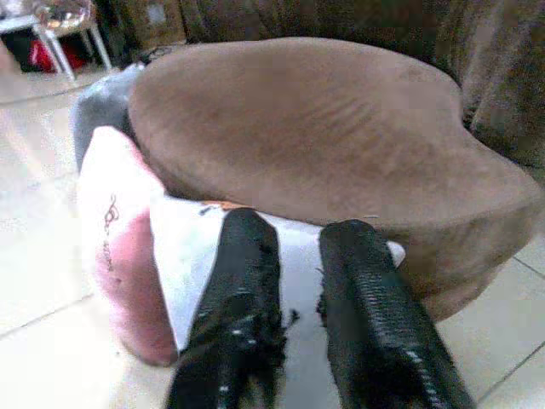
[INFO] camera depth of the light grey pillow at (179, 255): 35.7 cm.
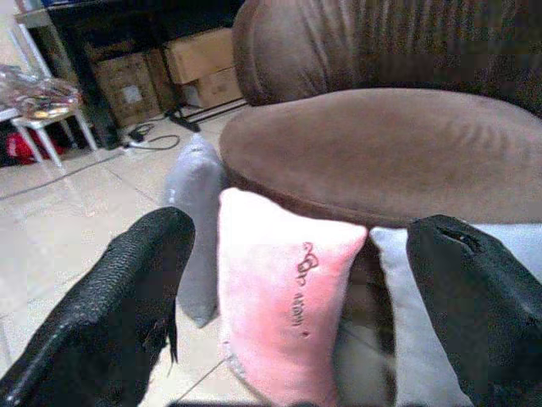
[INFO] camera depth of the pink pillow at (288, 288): 50.0 cm.
